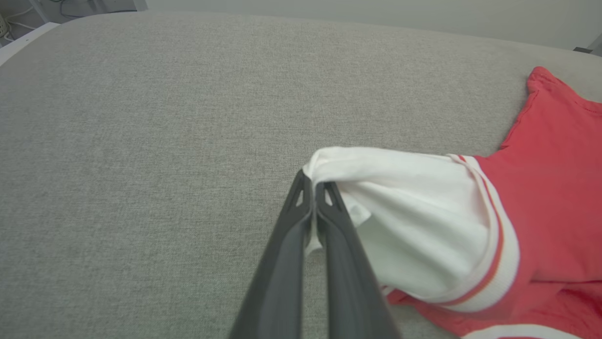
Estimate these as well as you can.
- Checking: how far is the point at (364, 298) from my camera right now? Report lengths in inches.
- 2.3 in
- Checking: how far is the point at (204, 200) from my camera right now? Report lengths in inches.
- 6.6 in
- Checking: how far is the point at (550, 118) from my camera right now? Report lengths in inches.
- 9.6 in
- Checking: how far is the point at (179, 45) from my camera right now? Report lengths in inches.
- 10.5 in
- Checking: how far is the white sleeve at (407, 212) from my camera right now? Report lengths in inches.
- 4.1 in
